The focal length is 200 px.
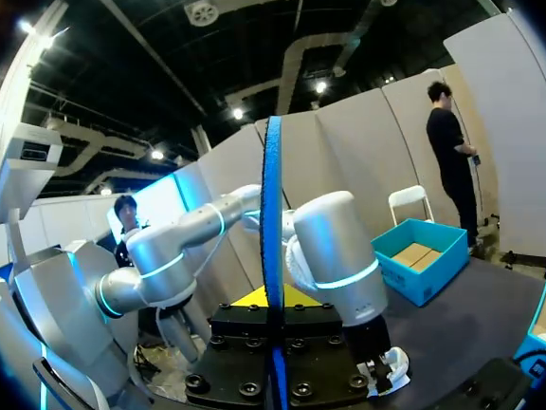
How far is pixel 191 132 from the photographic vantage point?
4.954m

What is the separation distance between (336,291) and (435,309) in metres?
0.503

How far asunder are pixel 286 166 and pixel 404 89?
5.111 ft

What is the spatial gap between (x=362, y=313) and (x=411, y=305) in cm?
47.7

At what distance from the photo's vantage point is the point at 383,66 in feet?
11.677

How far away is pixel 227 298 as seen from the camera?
2090mm

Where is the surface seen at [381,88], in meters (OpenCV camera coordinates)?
(1.150, -1.260, 1.645)

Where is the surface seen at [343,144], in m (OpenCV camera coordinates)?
(0.735, -0.635, 1.934)

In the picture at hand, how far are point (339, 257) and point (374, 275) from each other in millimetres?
59

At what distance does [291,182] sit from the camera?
1.781 meters

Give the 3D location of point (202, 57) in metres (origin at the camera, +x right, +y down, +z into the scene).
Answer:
(-1.314, -2.729, 2.776)

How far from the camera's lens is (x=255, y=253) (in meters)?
2.036

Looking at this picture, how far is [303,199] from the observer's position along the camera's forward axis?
71.28 inches

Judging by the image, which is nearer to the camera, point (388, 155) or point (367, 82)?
point (388, 155)

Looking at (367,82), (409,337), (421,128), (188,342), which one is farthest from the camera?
(367,82)

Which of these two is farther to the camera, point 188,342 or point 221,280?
point 221,280

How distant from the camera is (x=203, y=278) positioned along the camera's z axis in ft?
6.584

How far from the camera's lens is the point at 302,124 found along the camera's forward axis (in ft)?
6.143

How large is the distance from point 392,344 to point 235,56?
14.730 ft

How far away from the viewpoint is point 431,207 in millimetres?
1710

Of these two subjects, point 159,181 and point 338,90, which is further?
point 338,90

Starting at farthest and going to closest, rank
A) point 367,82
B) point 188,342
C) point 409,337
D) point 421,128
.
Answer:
point 367,82
point 421,128
point 188,342
point 409,337

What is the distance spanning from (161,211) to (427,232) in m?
2.196
